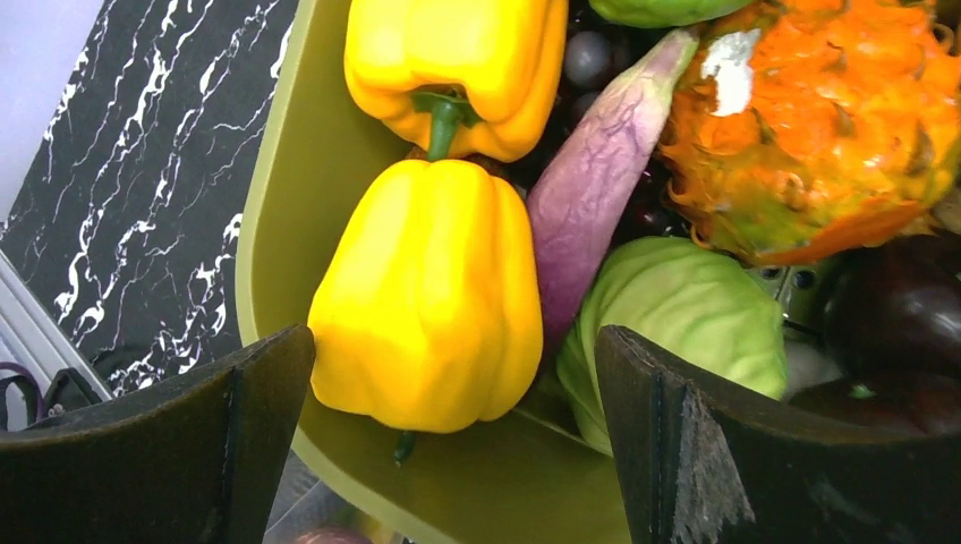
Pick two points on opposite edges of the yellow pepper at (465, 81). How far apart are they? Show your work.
Actual size ≈ 7.1 cm
Edges: (346, 81), (558, 81)
Size in pixels = 558 − 346 = 212 px
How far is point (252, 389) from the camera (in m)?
0.106
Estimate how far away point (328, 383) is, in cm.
15.0
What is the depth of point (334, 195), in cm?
18.9
